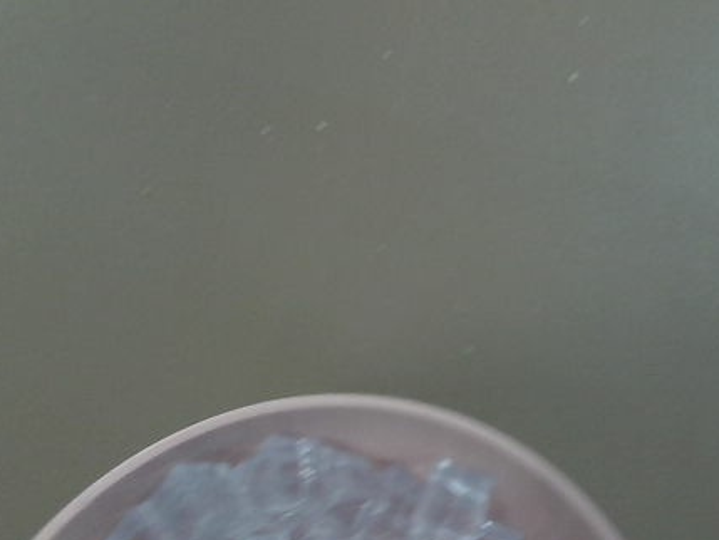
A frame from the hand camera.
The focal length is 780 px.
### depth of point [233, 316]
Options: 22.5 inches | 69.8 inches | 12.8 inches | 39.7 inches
12.8 inches

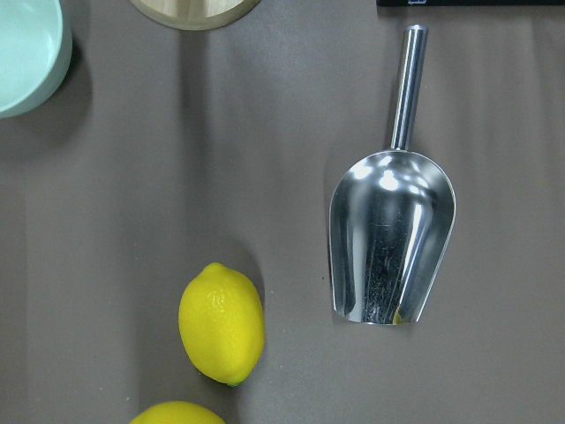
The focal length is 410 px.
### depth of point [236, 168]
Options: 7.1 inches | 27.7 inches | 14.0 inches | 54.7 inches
14.0 inches

